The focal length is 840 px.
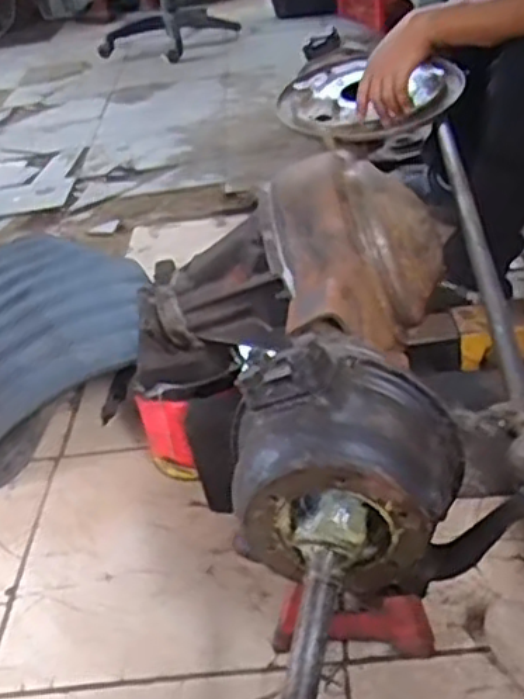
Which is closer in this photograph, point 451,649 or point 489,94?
point 451,649

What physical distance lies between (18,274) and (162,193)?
62.7cm

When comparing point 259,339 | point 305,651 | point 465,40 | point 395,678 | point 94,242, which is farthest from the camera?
point 94,242

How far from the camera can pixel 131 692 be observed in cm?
93.4

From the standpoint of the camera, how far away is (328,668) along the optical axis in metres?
0.921

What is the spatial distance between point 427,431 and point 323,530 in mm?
115

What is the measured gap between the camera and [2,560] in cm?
112.8

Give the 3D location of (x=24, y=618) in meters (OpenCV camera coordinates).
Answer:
(-0.288, 0.326, 1.044)

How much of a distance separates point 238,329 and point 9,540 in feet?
1.415

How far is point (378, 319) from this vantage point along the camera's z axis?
90.6 centimetres

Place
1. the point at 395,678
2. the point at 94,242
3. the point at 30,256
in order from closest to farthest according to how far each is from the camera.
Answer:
the point at 395,678
the point at 30,256
the point at 94,242

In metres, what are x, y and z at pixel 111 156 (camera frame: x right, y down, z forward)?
(-0.413, -0.530, 2.319)

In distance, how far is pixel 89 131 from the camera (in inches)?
97.66

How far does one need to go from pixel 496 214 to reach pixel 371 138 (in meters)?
0.319

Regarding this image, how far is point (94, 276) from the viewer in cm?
145.3

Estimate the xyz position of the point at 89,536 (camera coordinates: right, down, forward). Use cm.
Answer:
(-23.0, 24.9, 114.0)

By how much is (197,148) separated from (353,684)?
5.686 ft

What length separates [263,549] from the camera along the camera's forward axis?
2.249 ft

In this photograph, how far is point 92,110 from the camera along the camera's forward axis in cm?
262.8

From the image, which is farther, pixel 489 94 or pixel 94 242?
pixel 94 242

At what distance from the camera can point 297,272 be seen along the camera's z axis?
3.000 feet

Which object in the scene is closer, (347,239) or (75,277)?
(347,239)

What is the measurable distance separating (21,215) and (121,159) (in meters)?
0.349
